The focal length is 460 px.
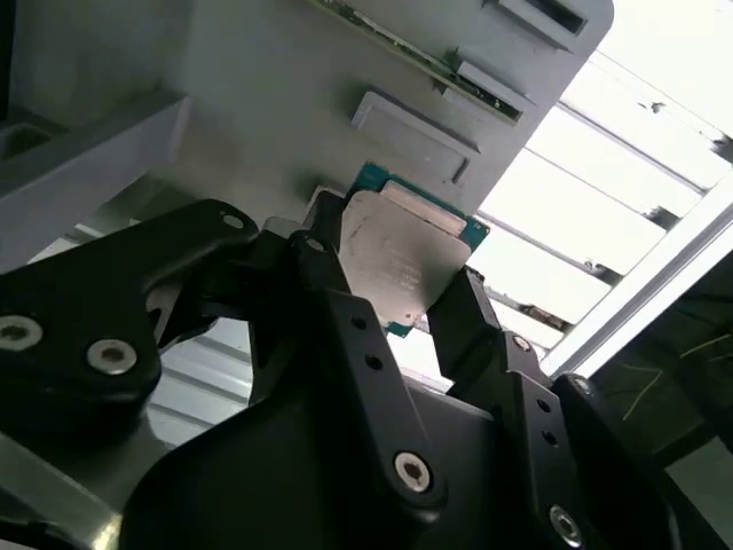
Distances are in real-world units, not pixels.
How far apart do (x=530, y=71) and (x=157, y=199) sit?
18.5 centimetres

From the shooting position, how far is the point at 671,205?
8.84 inches

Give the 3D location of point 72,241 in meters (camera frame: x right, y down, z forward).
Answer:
(-0.163, -0.017, 0.250)

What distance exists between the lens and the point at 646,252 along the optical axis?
9.37 inches

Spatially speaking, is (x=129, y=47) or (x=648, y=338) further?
(x=648, y=338)

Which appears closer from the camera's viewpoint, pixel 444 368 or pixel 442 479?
pixel 442 479

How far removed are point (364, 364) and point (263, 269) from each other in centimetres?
4.0

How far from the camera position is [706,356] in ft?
4.171

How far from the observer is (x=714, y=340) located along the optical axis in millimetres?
1236

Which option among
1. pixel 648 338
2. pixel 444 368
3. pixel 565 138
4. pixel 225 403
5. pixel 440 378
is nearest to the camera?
pixel 444 368

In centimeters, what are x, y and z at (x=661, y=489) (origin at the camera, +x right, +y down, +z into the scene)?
(5.7, 4.2, 8.6)

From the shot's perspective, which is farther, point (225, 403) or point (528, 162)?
point (225, 403)

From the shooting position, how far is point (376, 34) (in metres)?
0.164

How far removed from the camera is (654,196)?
0.730ft

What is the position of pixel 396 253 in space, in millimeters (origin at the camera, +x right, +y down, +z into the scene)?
(10, -6, 147)

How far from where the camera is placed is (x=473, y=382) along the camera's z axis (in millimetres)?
121

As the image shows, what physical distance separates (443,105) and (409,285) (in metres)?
0.091

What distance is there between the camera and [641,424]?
1459 millimetres

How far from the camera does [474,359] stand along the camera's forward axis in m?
0.129

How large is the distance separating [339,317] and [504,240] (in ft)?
0.565

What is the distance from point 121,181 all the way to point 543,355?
247mm

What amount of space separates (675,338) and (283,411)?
4.805ft

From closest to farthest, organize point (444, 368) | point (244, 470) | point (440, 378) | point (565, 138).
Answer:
1. point (244, 470)
2. point (444, 368)
3. point (565, 138)
4. point (440, 378)
